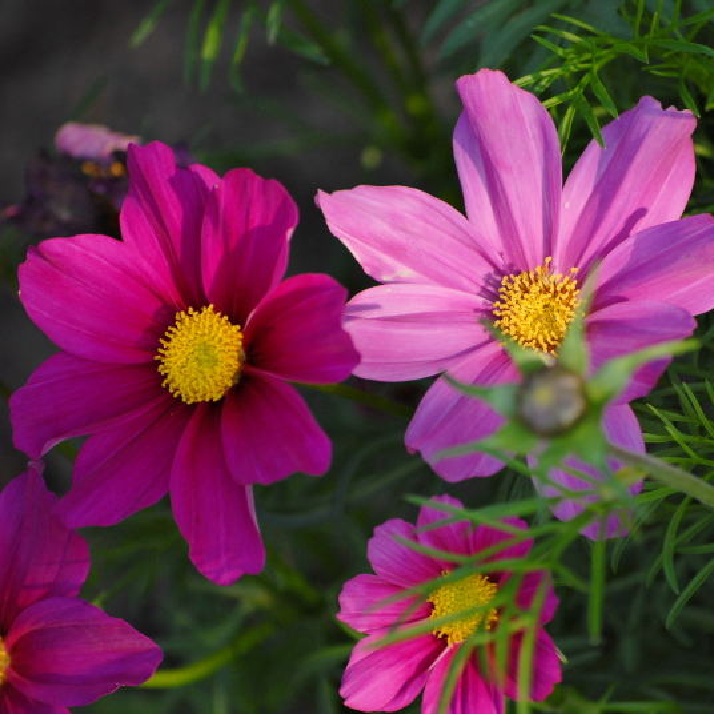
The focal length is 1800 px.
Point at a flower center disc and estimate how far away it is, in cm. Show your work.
Position in the image: (200, 355)
Opposite edges: (188, 402), (213, 305)
Size in pixels = √((213 - 188)² + (402 - 305)²) = 100 px
Actual size ≈ 1.7 cm
Distance = focal length · actual size / size in pixels = 1800 · 1.7 / 100 = 30.6 cm
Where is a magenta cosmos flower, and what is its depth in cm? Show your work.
Position in the image: (530, 261)
Opposite edges: (358, 349), (694, 173)
Size in pixels = √((694 - 358)² + (349 - 173)²) = 379 px
Actual size ≈ 6.3 cm
Distance = focal length · actual size / size in pixels = 1800 · 6.3 / 379 = 29.9 cm
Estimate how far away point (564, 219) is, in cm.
30.6
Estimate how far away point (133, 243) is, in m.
0.308
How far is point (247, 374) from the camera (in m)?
0.308
